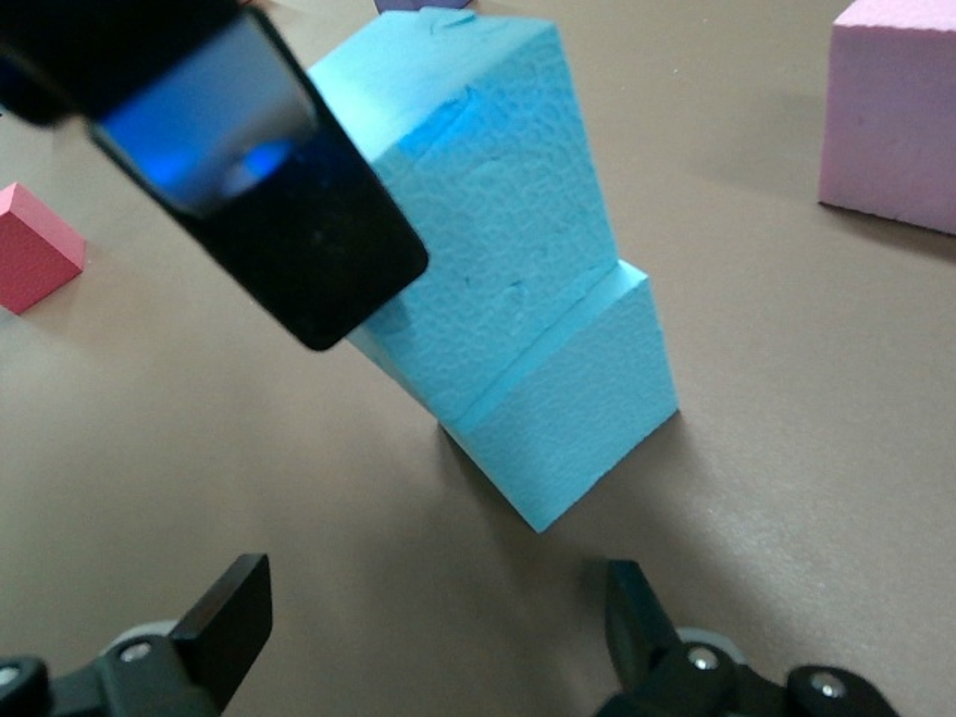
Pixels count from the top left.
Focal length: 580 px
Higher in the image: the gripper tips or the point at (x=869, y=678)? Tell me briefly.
The gripper tips are higher in the image.
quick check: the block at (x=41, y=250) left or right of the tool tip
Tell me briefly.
Should be left.
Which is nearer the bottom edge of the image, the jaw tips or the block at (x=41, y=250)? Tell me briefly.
The jaw tips are nearer the bottom of the image than the block at (x=41, y=250).
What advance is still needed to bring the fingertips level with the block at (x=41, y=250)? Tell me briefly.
The block at (x=41, y=250) is 0.265 m ahead.
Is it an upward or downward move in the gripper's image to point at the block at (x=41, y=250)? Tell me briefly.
Nudge it up.
